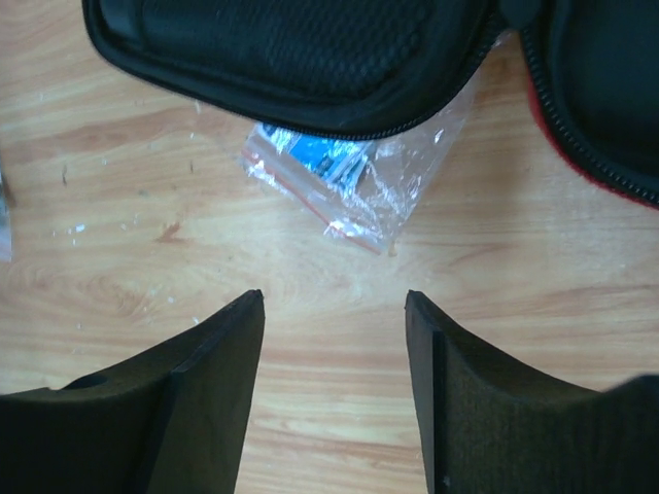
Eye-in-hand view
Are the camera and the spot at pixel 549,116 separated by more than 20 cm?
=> no
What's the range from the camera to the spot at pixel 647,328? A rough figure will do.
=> approx. 18 cm
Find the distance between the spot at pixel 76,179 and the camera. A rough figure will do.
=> approx. 29 cm
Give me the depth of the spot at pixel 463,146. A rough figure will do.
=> approx. 19 cm
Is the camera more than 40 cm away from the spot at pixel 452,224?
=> no
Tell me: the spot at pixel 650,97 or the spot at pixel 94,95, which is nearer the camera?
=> the spot at pixel 650,97
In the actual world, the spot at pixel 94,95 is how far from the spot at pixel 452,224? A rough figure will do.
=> approx. 22 cm
